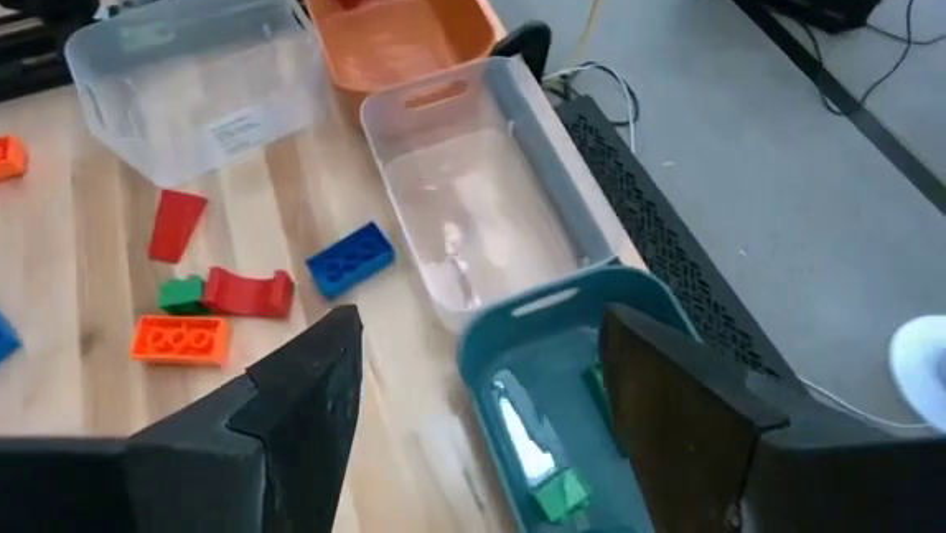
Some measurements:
<question>How far must the jaws travel forward to reach the level of the teal bin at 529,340?
[A] 117 mm
[B] 25 mm
[C] 54 mm
[D] 254 mm</question>
<answer>D</answer>
<question>How far do I need to slide sideways to line up with the small orange-red block at 175,340?
[A] 199 mm to the right
[B] 199 mm to the left</question>
<answer>B</answer>
<question>Tell me how far into the scene the small orange-red block at 175,340 sits, measured from the camera.
[A] 401 mm
[B] 618 mm
[C] 261 mm
[D] 169 mm</question>
<answer>A</answer>
<question>How far ahead of the fingertips is the green block at 182,291, measured along the gripper's pointing direction?
[A] 377 mm
[B] 269 mm
[C] 192 mm</question>
<answer>B</answer>
